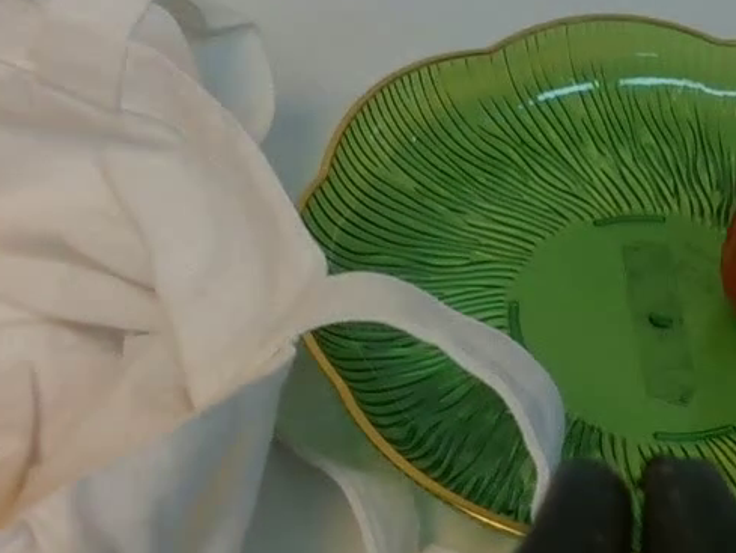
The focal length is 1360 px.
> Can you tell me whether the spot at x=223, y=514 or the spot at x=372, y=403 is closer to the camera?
the spot at x=223, y=514
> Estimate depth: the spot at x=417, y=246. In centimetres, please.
47 cm
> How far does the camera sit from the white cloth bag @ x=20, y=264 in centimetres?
46 cm
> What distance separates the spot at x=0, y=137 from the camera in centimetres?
46 cm
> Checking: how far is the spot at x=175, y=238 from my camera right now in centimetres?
42 cm
